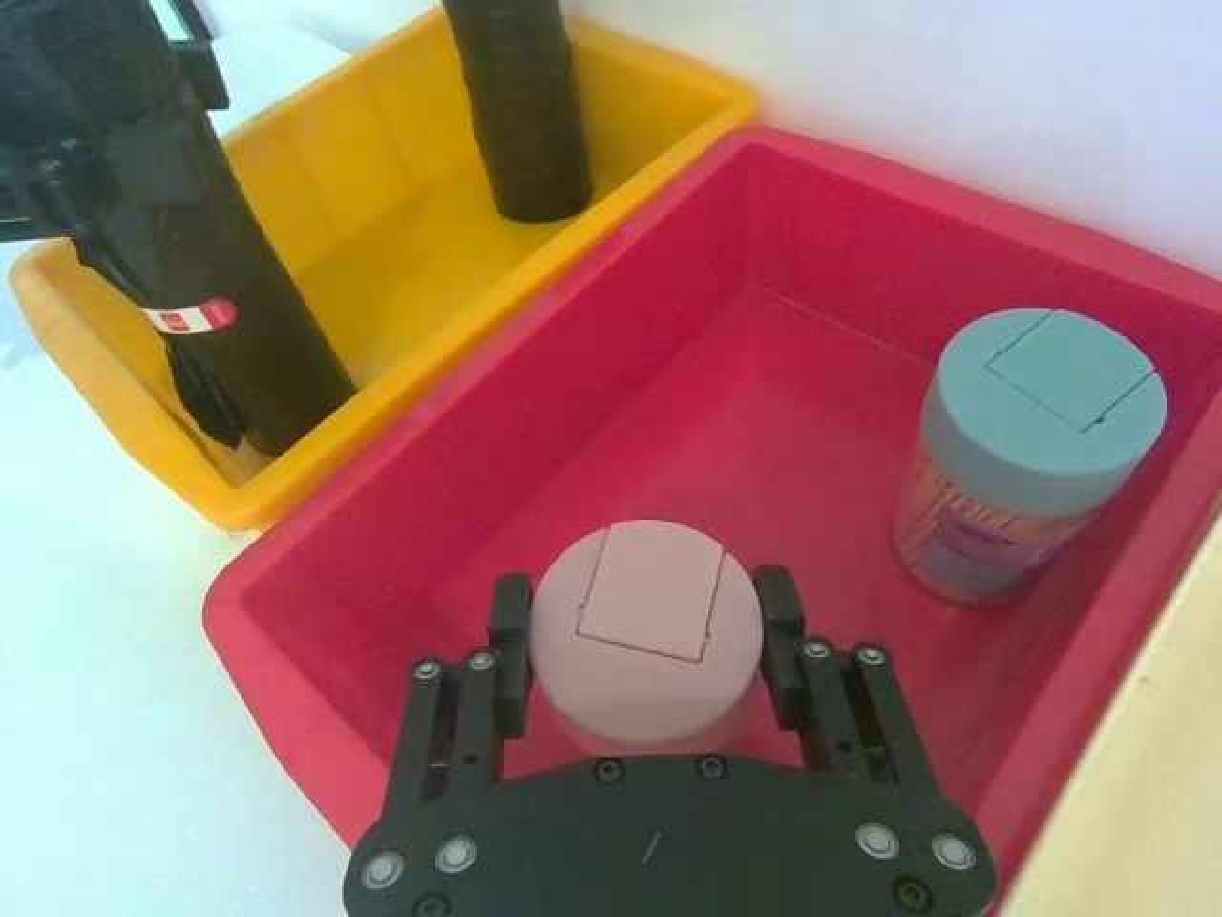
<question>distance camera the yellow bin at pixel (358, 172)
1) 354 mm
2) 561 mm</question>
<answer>1</answer>
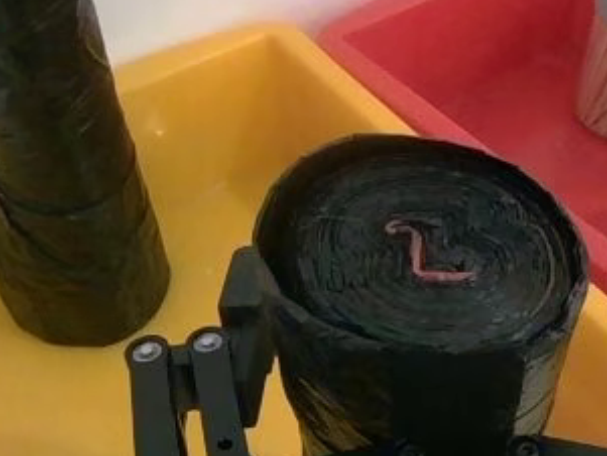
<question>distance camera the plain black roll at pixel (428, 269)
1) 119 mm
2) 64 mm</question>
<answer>1</answer>
